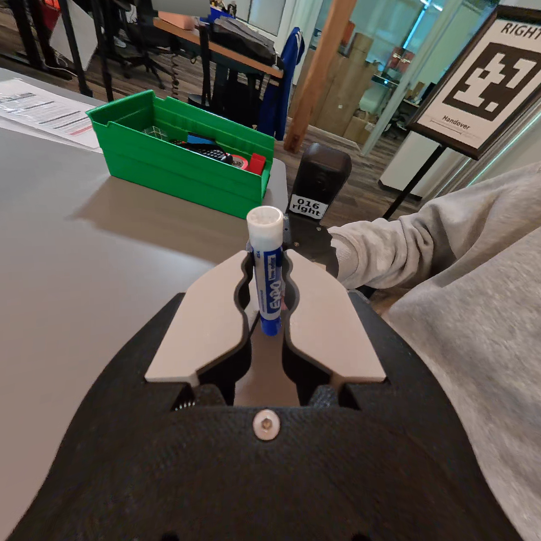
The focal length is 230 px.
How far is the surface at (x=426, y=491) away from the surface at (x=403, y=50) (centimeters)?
roughly 638.6 centimeters
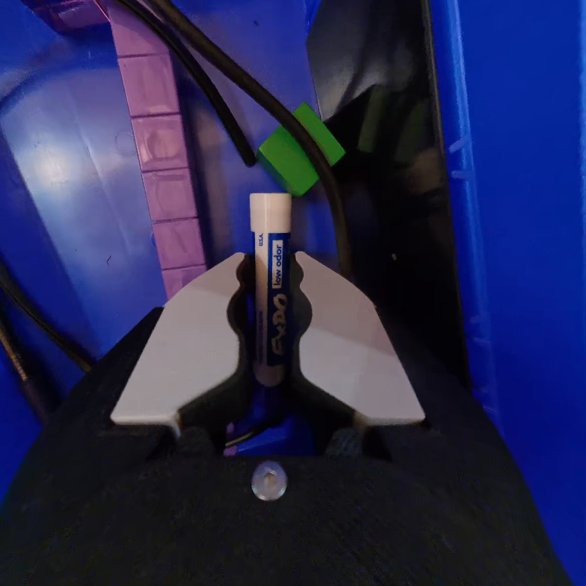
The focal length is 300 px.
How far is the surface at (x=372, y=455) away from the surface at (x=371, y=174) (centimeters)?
roughly 8.7 centimeters
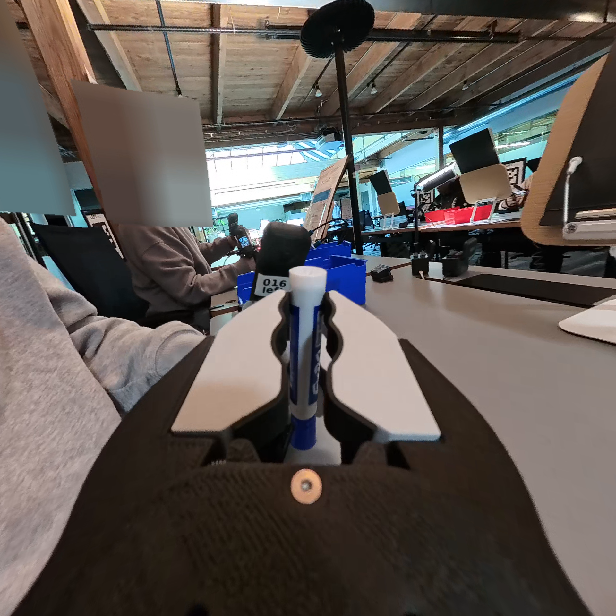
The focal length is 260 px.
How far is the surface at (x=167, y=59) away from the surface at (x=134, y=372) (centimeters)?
roughly 507.0 centimeters
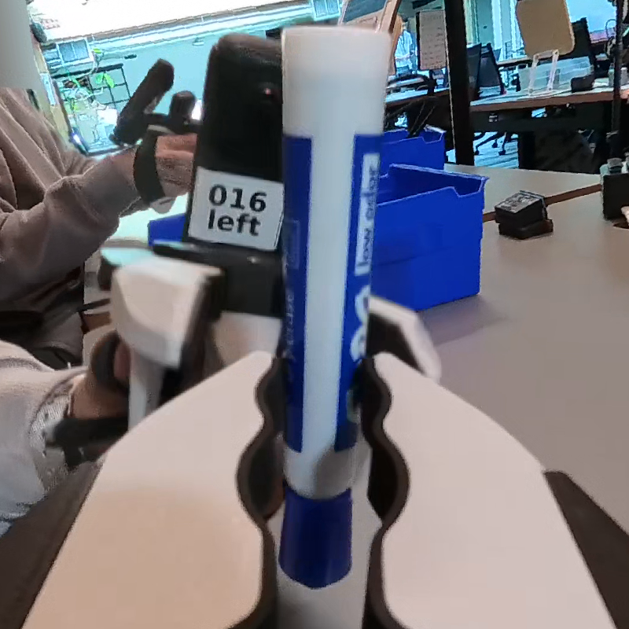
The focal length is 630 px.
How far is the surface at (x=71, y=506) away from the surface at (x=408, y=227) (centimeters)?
roughly 47.0 centimeters
